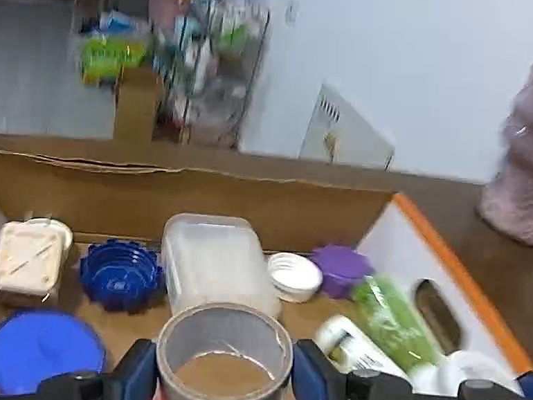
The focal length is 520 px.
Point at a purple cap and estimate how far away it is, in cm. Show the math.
Pixel: (340, 268)
Edges: (316, 248), (355, 285)
Span in pixels = √((355 - 316)² + (285 - 248)²) = 54 px
Physical span ≈ 4.3 cm
Depth = focal length × physical span / span in pixels = 520 × 4.3 / 54 = 41.4 cm
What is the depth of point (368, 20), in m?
1.299
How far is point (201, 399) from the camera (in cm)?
12.8
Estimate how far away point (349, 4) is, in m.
1.387
